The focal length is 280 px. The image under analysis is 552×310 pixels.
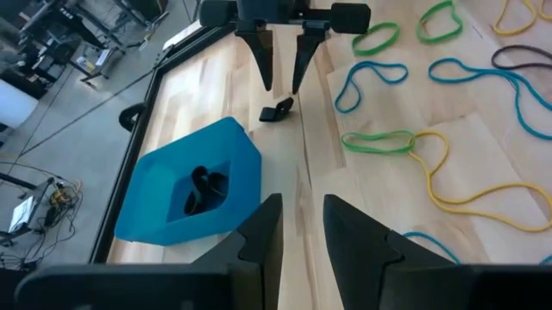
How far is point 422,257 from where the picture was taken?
6.0 cm

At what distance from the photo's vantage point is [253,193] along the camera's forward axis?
1.072 feet

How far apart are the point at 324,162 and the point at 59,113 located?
5.170 meters

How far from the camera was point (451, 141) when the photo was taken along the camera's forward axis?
0.843 ft

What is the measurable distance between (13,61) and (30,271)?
2950 mm

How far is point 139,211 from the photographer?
0.382 m

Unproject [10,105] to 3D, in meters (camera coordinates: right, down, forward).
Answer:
(-3.996, -0.778, 4.128)

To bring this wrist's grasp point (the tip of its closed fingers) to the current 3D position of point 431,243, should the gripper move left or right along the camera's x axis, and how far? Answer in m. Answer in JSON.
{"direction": "right", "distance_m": 0.114}

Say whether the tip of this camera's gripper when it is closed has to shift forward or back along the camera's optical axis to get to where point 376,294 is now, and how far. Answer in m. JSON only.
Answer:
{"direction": "back", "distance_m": 0.047}

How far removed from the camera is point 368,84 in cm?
34.2

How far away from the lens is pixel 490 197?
220mm

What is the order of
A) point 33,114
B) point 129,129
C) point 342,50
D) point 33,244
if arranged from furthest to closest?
1. point 33,114
2. point 33,244
3. point 129,129
4. point 342,50

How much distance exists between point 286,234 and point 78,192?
2.970m

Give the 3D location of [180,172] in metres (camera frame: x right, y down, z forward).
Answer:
(-0.152, 0.024, 0.434)

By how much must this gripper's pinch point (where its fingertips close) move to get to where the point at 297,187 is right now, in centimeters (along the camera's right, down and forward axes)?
(1.1, 1.5, 21.3)

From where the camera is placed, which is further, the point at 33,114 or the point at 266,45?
the point at 33,114

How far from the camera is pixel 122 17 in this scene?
3.914 meters

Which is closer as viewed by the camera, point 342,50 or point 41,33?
point 342,50

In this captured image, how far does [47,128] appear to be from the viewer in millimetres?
4101

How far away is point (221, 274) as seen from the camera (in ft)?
0.113

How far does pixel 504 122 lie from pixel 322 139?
0.174 m

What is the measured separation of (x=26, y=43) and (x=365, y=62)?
15.623ft

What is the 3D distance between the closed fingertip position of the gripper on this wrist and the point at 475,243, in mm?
178

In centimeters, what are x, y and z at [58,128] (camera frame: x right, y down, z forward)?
(-306.5, -40.1, 384.3)

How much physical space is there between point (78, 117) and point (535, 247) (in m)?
4.491

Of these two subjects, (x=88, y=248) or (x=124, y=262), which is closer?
(x=124, y=262)

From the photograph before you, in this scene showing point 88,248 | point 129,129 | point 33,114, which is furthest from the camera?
point 33,114
